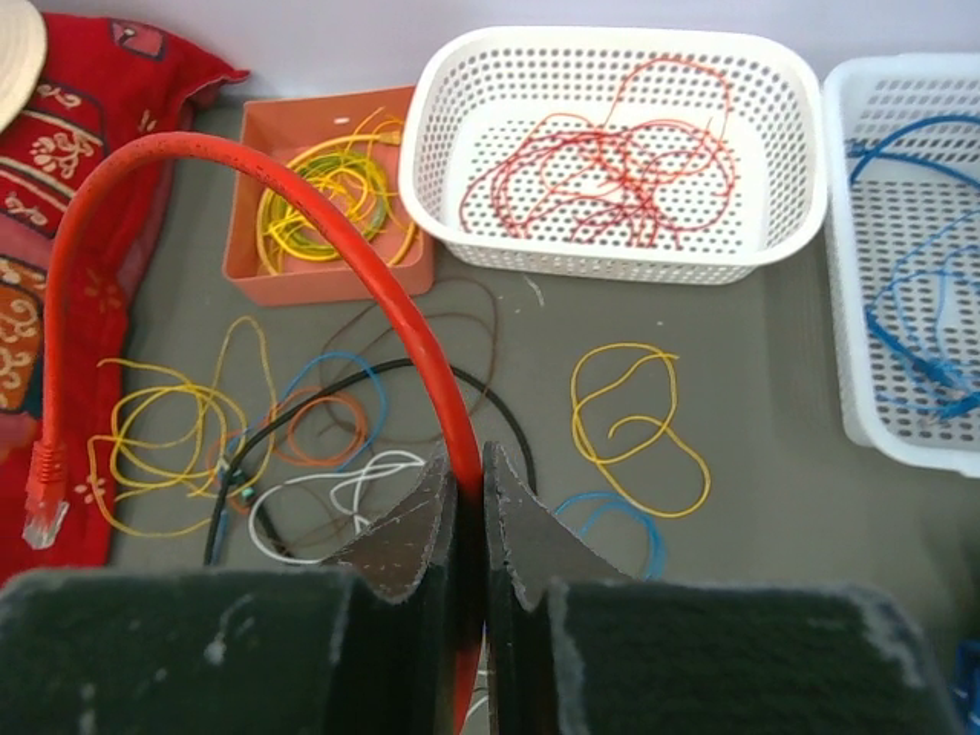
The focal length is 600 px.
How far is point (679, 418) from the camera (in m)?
0.515
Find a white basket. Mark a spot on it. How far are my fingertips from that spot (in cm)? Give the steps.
Where the fingertips would meet: at (474, 454), depth ≈ 14.9 cm
White basket: at (492, 83), depth ≈ 60.9 cm
Ahead = object depth - fingertip depth = 60.9 - 14.9 = 46.0 cm
Right of the fingertips ≈ 0.6 cm
Down from the fingertips ≈ -31.5 cm
Straight-line distance = √(ahead² + right² + down²) = √(46.0² + 0.6² + (-31.5)²) = 55.8 cm
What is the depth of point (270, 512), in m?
0.517
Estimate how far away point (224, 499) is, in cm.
51.7
